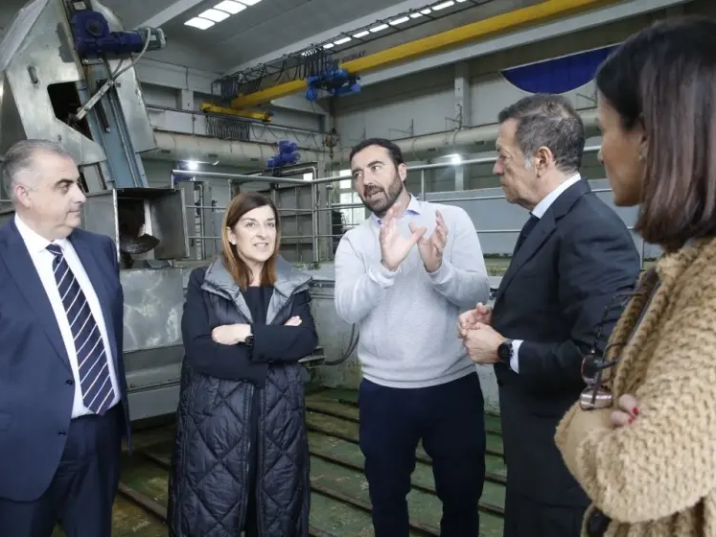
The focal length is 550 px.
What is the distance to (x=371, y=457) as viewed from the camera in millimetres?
1913

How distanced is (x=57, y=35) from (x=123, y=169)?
92 cm

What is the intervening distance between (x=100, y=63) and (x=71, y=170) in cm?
246

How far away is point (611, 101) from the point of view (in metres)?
0.76

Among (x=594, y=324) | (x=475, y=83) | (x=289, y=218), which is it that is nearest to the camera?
(x=594, y=324)

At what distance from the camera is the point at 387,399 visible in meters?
1.88

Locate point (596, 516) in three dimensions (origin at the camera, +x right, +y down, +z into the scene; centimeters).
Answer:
(34, 36, 80)

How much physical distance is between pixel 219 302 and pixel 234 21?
33.4ft

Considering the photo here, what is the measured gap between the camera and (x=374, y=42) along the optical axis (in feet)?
33.4

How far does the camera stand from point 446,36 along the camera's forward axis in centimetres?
876

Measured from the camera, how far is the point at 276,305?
189 cm

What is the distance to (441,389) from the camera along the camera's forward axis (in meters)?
1.86

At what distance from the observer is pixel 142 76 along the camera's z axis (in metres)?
11.0

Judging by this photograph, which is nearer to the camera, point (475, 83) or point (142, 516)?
point (142, 516)

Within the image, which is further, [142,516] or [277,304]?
[142,516]

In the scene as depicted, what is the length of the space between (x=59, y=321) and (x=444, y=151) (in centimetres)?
997

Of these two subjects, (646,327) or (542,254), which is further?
(542,254)

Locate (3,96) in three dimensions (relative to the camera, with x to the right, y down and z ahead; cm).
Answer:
(-227, -110, 353)

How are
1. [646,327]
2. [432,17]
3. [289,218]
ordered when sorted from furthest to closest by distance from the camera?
[432,17]
[289,218]
[646,327]

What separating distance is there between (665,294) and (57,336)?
5.06ft

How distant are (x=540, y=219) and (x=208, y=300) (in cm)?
110

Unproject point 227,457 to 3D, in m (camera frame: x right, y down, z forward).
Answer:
(-0.41, 0.59, 1.74)

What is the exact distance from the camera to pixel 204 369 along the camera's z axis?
176 cm
